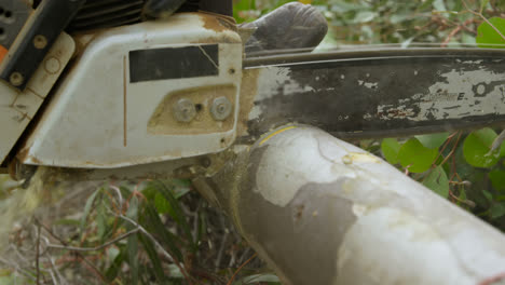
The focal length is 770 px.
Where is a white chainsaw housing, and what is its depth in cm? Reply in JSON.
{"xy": [140, 95], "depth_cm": 66.3}
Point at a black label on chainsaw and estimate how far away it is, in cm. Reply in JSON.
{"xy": [174, 63], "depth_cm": 66.8}
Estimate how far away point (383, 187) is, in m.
0.590
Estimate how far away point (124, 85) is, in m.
0.657
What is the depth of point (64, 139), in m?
0.654
